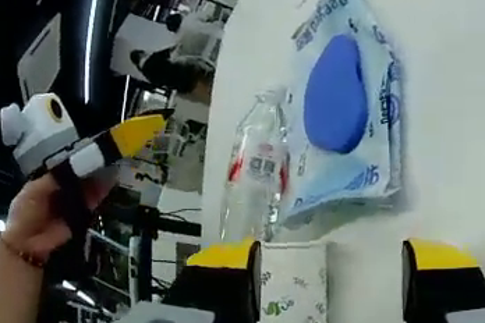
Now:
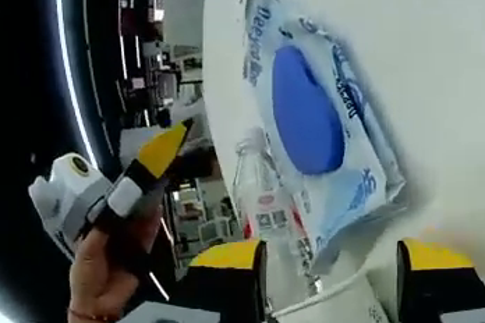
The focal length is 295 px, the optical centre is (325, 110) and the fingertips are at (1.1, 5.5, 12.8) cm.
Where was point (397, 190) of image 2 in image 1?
[393, 191]
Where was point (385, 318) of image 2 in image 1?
[325, 283]
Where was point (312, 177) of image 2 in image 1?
[318, 149]
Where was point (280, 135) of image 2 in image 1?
[304, 103]
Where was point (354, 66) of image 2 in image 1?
[402, 87]
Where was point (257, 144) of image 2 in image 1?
[277, 98]
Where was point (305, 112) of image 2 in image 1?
[339, 97]
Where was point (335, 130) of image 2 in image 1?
[359, 124]
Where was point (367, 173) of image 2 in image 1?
[373, 168]
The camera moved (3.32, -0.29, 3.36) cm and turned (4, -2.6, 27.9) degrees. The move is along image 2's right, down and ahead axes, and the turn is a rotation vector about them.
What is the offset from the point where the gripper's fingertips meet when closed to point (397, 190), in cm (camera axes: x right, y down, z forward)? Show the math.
Same point in image 1: (393, 191)
Lens distortion: small
Corrected for the turn = (393, 191) rotated by (-4, 2.6, -27.9) degrees = (444, 168)
Parallax in x = 444 - 397 = 47 px
Pixels from centre = 444 - 325 = 119 px
Depth = (focal length * move right - pixels from centre * move ahead) / parallax = (295 * 3.32 - 119 * 3.36) / 47 = (979.4 - 399.84) / 47 = 579.56 / 47 = 12.3 cm
Right of the camera ≈ 3.2 cm
Down from the camera ≈ 3.5 cm
Offset = (right, down, depth) - fingertips = (3.2, 3.5, 12.3) - (1.1, 5.5, 12.8) = (2.1, -2.0, -0.5) cm
Would closing now pinch that exact spot? no
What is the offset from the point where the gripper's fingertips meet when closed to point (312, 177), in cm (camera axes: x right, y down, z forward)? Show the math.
Same point in image 1: (318, 149)
Lens distortion: small
Corrected for the turn = (318, 149) rotated by (-4, 2.6, -27.9) degrees = (355, 165)
Parallax in x = 355 - 312 = 43 px
Pixels from centre = 355 - 325 = 30 px
Depth = (focal length * move right - pixels from centre * move ahead) / parallax = (295 * 3.32 - 30 * 3.36) / 43 = (979.4 - 100.8) / 43 = 878.6 / 43 = 20.4 cm
Right of the camera = (x - centre x) * depth / focal length = (312 - 325) * 20.4 / 295 = -0.9 cm
Down from the camera = (y - centre y) * depth / focal length = (177 - 110) * 20.4 / 295 = 4.6 cm
Offset = (right, down, depth) - fingertips = (-0.9, 4.6, 20.4) - (1.1, 5.5, 12.8) = (-2.0, -0.9, 7.6) cm
Would closing now pinch that exact spot? no
